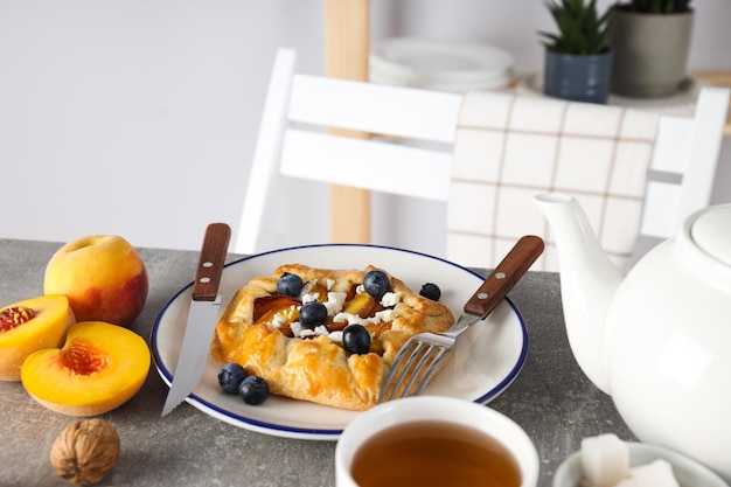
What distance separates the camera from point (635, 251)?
7.09 ft

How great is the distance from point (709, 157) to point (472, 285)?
1.44ft

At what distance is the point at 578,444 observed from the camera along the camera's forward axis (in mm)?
740

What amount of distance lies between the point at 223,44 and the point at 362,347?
4.76ft

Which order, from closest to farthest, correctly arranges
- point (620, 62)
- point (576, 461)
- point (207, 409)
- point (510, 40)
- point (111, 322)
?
point (576, 461), point (207, 409), point (111, 322), point (620, 62), point (510, 40)

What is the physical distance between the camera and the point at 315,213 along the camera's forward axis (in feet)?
7.36

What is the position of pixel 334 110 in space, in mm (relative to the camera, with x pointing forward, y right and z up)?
(1367, -47, 201)

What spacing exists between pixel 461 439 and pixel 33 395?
0.38 m

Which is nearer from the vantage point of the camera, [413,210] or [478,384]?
[478,384]

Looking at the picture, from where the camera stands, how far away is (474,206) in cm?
133

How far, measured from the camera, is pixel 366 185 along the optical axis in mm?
1378

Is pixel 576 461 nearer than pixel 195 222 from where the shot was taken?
Yes

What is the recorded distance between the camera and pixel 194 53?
210 centimetres

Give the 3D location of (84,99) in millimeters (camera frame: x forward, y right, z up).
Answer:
(2145, -666, 341)

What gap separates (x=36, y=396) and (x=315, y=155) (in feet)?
2.36

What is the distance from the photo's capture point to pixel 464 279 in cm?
96

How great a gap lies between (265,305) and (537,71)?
1.18 meters

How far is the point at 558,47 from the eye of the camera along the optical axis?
1636mm

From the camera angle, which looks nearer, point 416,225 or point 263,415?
point 263,415

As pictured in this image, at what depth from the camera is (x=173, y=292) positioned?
0.99m

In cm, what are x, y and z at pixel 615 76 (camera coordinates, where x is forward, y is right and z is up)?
(173, 48, 32)

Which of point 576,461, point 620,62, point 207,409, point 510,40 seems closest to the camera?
point 576,461

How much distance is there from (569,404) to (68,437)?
0.42m
